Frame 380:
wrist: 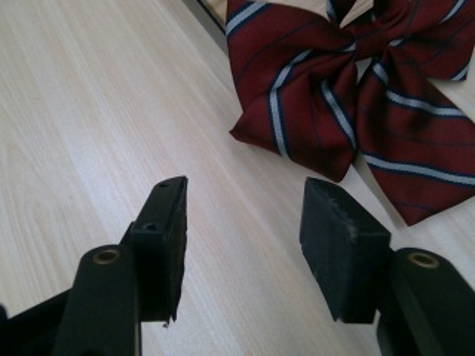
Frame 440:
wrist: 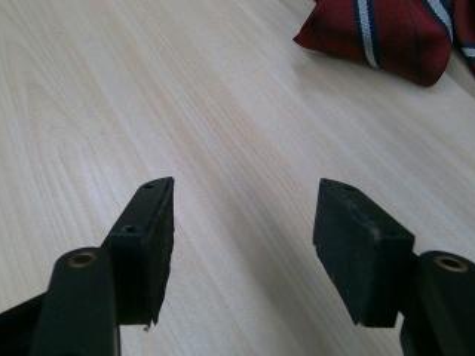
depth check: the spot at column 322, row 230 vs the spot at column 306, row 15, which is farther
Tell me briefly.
The spot at column 306, row 15 lies farther out.
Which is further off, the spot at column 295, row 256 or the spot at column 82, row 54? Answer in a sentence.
The spot at column 82, row 54 is the more distant one.
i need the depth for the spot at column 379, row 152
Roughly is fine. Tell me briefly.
Approximately 6 inches.
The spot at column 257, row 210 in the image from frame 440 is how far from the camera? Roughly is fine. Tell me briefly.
6 inches from the camera.
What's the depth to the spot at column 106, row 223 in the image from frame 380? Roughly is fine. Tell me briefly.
8 inches from the camera.
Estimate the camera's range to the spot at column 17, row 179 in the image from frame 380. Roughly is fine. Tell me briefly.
About 8 inches from the camera.
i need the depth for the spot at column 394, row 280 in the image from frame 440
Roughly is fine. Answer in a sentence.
The camera is 3 inches from the spot at column 394, row 280 in the image from frame 440.
